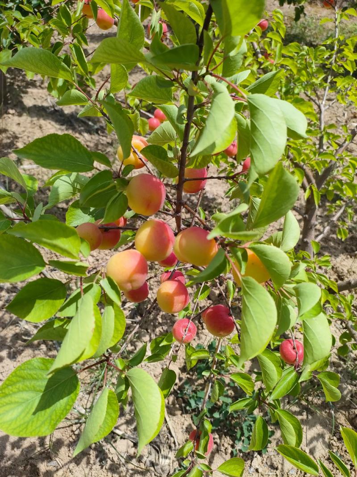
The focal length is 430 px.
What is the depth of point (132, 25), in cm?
40.3
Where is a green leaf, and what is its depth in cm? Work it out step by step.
Position in the image: (256, 318)
Opposite edges: (253, 356), (257, 282)
Size in pixels = √((257 − 253)² + (356 − 282)²) = 74 px
True size ≈ 6.1 cm
Distance from the camera = focal length × true size / size in pixels = 430 × 6.1 / 74 = 35.4 cm
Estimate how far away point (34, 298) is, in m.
0.40
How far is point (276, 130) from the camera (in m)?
0.34
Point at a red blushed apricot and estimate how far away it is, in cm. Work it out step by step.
Position in the image: (194, 246)
Opposite edges: (176, 239), (214, 255)
Size in pixels = √((214 − 176)² + (255 − 239)²) = 41 px
True size ≈ 4.1 cm
Distance from the camera = focal length × true size / size in pixels = 430 × 4.1 / 41 = 43.0 cm
